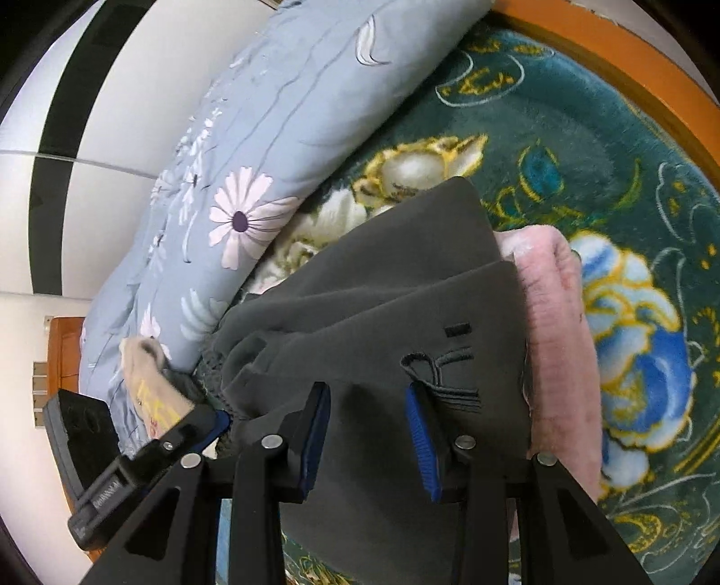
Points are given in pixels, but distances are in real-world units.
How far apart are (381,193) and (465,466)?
239 millimetres

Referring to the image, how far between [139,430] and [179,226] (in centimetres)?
90.7

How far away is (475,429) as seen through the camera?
9.1 cm

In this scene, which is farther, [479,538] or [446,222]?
[446,222]

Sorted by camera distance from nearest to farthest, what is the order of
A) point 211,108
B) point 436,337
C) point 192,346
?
point 436,337 → point 192,346 → point 211,108

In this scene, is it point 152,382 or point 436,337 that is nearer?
point 436,337

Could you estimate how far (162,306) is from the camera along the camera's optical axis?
0.453m

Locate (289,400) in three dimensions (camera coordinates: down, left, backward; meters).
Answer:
(0.043, 0.038, -0.134)

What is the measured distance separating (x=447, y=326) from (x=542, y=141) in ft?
0.602

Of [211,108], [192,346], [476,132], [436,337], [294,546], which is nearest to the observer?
[436,337]

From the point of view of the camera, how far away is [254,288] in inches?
14.22

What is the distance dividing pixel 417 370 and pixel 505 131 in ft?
0.685

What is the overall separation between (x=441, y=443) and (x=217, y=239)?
356 millimetres

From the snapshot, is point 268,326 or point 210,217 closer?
point 268,326

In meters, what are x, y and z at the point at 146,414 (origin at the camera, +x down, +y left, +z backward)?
(0.232, 0.511, -0.471)

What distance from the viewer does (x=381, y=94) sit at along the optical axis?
0.207 metres

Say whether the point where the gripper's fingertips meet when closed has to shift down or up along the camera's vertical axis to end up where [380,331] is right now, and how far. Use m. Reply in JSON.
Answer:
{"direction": "up", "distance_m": 0.030}

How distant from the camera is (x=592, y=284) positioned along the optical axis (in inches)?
5.27

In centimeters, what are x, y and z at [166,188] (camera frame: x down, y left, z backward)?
(-39.1, 60.3, -61.9)

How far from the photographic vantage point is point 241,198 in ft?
0.964

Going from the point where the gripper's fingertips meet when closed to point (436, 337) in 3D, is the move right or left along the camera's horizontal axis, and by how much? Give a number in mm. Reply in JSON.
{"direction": "right", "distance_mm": 28}

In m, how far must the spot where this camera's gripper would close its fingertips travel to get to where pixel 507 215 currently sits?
0.156

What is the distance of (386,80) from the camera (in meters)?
0.196

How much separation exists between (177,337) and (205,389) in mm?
113

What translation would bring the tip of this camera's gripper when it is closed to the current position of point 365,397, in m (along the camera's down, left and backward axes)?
(-0.001, 0.000, 0.012)

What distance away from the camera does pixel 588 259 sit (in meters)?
0.135

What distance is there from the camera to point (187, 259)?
1.216ft
